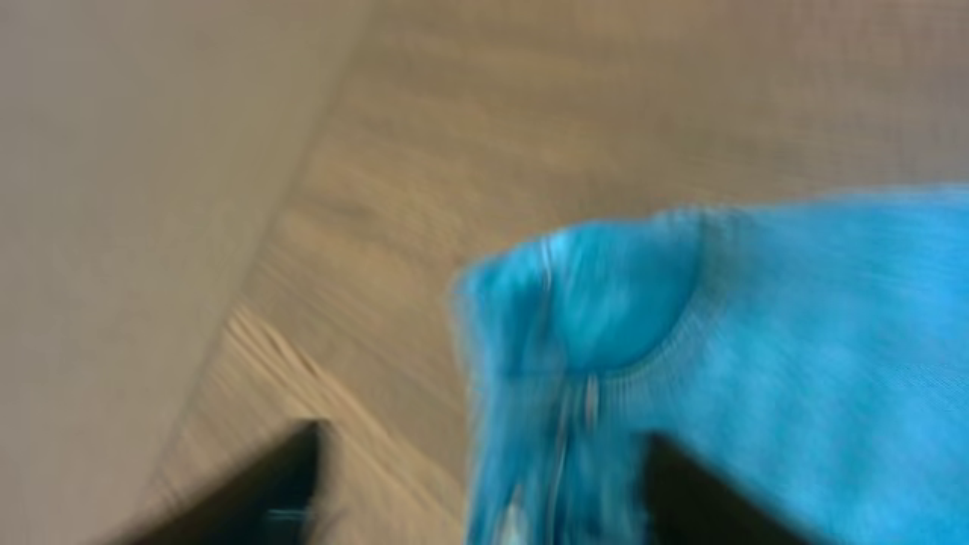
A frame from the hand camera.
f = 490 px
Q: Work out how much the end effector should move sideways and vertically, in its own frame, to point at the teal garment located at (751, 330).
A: Right by 122 mm, down by 50 mm
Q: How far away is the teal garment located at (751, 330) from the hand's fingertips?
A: Roughly 178 mm
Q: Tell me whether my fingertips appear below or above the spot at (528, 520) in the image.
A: Above
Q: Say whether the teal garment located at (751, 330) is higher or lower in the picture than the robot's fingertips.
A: Higher
